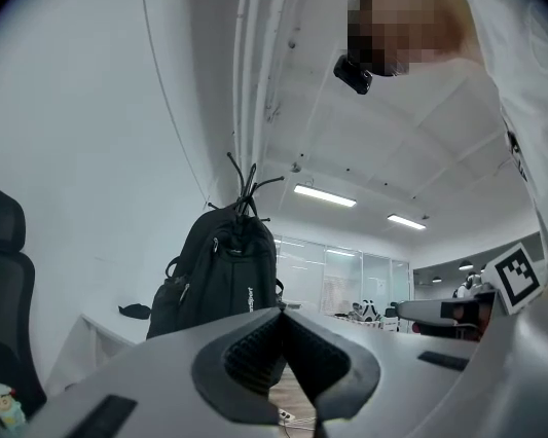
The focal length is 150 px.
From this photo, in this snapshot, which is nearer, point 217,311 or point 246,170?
point 217,311

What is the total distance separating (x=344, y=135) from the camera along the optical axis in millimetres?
2525

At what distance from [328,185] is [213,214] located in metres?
3.27

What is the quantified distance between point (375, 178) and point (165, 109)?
3.85 metres

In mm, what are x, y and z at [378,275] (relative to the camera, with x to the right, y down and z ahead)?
(2795, 1444, 3480)

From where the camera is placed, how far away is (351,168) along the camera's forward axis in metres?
3.11

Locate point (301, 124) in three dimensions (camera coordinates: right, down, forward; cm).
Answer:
(48.4, -168.3, 255.2)

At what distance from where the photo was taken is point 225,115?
2038mm

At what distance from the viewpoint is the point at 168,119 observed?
979mm

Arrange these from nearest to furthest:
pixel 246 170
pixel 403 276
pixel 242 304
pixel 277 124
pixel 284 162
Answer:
pixel 242 304, pixel 246 170, pixel 277 124, pixel 284 162, pixel 403 276

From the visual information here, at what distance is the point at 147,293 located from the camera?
39.56 inches

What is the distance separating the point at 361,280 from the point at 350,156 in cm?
289.4

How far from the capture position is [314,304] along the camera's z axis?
9.776 ft

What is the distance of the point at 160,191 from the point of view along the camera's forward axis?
112.1 cm

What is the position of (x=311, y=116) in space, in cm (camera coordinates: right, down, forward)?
(42.6, -121.1, 164.9)

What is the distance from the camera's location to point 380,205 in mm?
3504

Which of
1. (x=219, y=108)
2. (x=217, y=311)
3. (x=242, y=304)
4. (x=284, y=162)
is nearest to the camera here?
(x=217, y=311)

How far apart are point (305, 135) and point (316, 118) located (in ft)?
1.09

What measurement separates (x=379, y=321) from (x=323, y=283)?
1.44 meters

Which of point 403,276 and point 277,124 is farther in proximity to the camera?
point 403,276

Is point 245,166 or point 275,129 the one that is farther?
point 275,129

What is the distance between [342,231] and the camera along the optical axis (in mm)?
3771

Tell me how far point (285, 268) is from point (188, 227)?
2.22 m
